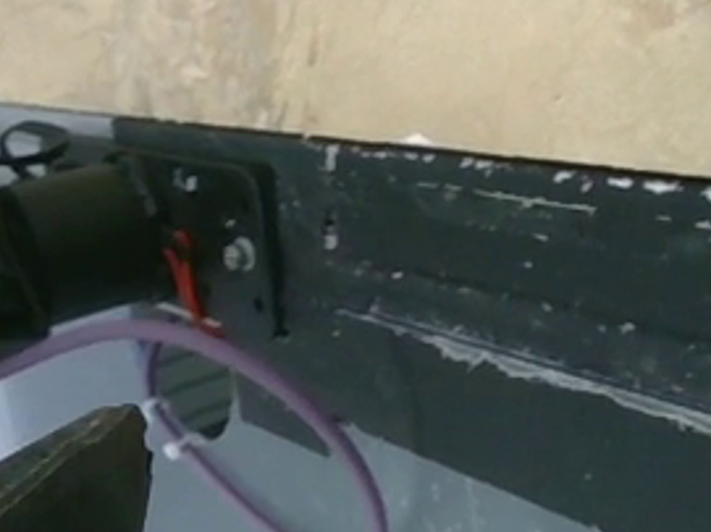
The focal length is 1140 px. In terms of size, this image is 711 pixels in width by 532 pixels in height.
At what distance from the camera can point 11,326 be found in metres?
0.446

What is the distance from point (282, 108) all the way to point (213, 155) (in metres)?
0.051

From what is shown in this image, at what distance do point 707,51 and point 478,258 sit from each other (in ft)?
0.352

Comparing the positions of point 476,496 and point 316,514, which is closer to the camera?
point 476,496

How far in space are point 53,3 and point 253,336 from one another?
0.208 metres

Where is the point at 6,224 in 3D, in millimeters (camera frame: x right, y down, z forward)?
(-137, -16, 469)

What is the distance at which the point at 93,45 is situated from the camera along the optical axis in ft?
1.775

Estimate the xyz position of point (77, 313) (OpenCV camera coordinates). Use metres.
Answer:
(-0.113, 0.020, 0.483)

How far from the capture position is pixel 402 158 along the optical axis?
0.376m

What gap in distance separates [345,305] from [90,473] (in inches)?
11.45

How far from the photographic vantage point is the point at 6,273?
448mm

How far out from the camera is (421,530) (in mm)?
417

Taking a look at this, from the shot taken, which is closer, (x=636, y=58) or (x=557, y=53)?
(x=636, y=58)

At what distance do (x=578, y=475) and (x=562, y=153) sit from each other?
9.8 cm

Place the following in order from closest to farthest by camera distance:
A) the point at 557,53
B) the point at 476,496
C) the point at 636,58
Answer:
the point at 636,58
the point at 557,53
the point at 476,496

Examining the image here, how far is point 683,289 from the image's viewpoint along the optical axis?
294 mm

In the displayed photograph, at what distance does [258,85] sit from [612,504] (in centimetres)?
20.8

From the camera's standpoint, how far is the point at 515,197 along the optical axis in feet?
1.103

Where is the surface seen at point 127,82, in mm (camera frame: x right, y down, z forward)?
(-100, -81, 522)

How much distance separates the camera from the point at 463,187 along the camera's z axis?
35.5 centimetres

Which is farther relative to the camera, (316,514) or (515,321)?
(316,514)

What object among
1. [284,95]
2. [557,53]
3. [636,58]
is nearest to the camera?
[636,58]

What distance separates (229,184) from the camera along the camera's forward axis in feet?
1.475
